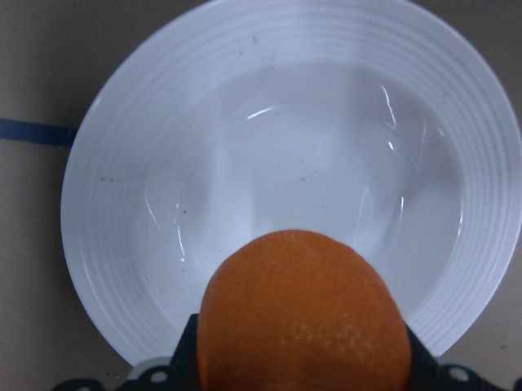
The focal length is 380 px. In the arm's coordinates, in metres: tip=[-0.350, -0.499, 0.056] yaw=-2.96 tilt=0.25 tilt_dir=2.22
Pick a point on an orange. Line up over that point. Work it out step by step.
Orange: pixel (299, 317)
Going straight down, the gripper lands at: (274, 270)
Gap right in the image ≈ -0.007 m (measured parallel to the ground, though from here the point appears right of the landing spot)
Gap up in the image ≈ 0.041 m (measured parallel to the ground, though from here the point appears below the landing spot)
Image right, in the arm's axes = (cos(yaw), sin(yaw)) = (cos(-2.96), sin(-2.96)) = (-0.984, -0.181)
Image up, in the arm's axes = (-sin(yaw), cos(yaw)) = (0.181, -0.984)
Move = gap right · image right + gap up · image up = -0.007 · (-0.984, -0.181) + 0.041 · (0.181, -0.984) = (0.014, -0.039) m
Target = tip + move = (-0.350, -0.499) + (0.014, -0.039) = (-0.336, -0.538) m
Length of the move = √(0.014² + (-0.039)²) = 0.041 m
Lined up already (within 0.02 m)? 0.041 ≥ 0.02, so no
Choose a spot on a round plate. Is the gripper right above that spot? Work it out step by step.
Round plate: pixel (347, 120)
Going straight down, the gripper lands at: (274, 270)
Gap right in the image ≈ 0.035 m
Gap up in the image ≈ 0.082 m
Image right, in the arm's axes = (cos(yaw), sin(yaw)) = (cos(-2.96), sin(-2.96)) = (-0.984, -0.181)
Image up, in the arm's axes = (-sin(yaw), cos(yaw)) = (0.181, -0.984)
Move = gap right · image right + gap up · image up = 0.035 · (-0.984, -0.181) + 0.082 · (0.181, -0.984) = (-0.020, -0.087) m
Target = tip + move = (-0.350, -0.499) + (-0.020, -0.087) = (-0.370, -0.586) m
Length of the move = √((-0.020)² + (-0.087)²) = 0.089 m
Lined up (within 0.02 m)? 0.089 ≥ 0.02, so no
